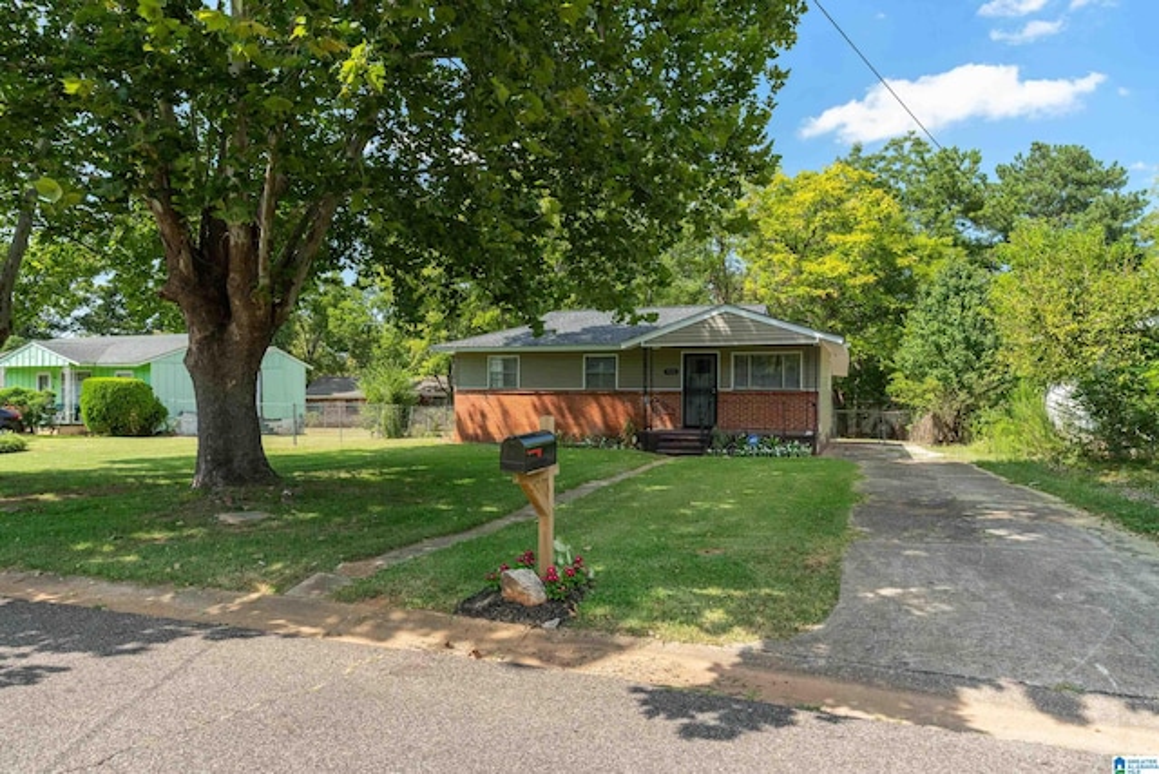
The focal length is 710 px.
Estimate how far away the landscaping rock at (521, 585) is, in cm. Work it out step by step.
Edges: (500, 588), (545, 588)
Actual size ≈ 31.1 cm
Size in the image = 545 - 500 = 45 px
Depth = focal length * actual size / size in the image = 710 * 31.1 / 45 = 490.7 cm
